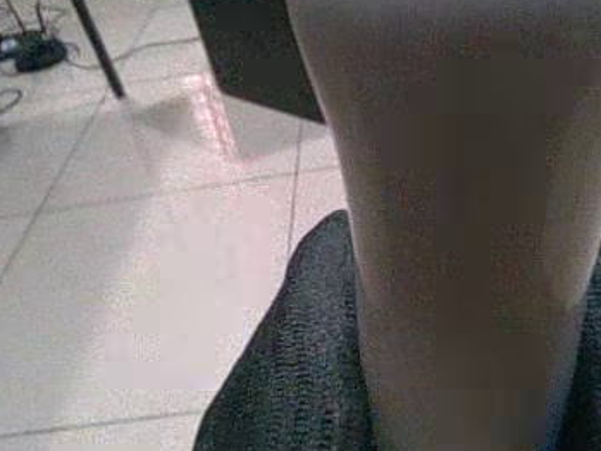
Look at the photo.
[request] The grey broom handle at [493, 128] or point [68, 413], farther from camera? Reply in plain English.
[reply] Point [68, 413], I'd say.
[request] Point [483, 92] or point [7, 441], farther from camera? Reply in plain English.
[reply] Point [7, 441], I'd say.
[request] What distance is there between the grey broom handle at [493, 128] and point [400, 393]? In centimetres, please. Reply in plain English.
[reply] 2.4 cm
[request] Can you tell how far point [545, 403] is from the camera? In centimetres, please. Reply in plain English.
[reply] I'd say 5.8 cm.
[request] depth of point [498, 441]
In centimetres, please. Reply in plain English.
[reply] That's 6.0 cm.
